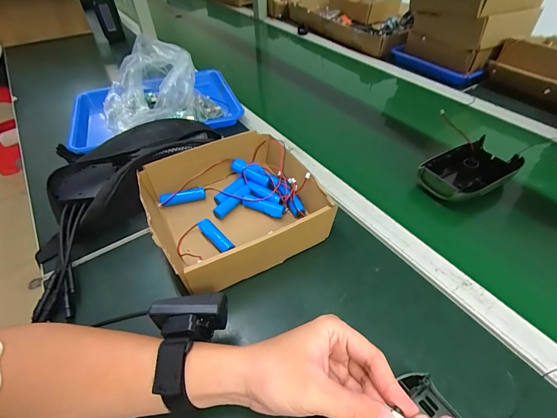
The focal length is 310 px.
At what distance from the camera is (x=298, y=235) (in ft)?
1.218

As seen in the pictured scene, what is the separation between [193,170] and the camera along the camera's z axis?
474 mm

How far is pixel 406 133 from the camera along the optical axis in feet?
3.281

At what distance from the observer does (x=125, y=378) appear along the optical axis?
0.835ft

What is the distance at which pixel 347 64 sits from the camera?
988 millimetres

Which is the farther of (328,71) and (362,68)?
(328,71)

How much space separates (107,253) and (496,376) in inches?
18.89

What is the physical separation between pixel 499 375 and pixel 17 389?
437mm

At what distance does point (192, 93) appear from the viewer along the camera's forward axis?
1.982 feet

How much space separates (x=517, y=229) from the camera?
738 mm

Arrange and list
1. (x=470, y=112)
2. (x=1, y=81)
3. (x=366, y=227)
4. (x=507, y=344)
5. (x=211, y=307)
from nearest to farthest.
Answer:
(x=211, y=307), (x=507, y=344), (x=366, y=227), (x=470, y=112), (x=1, y=81)

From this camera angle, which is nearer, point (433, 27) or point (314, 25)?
point (433, 27)

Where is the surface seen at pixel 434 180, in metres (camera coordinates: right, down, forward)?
(0.236, -0.043, 0.466)

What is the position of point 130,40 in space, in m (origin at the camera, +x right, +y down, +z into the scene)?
(-0.518, -0.589, 1.076)

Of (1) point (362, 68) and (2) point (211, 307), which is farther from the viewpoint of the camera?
(1) point (362, 68)

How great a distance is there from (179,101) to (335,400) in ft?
1.842

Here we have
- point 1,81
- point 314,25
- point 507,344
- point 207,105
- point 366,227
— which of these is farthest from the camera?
point 1,81

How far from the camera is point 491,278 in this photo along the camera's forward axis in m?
0.814

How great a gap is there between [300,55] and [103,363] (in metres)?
1.158

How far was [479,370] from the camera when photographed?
309 millimetres

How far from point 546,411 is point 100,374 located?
39.9cm

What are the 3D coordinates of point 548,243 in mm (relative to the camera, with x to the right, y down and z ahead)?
(627, 80, 714)

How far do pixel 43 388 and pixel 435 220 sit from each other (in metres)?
0.525
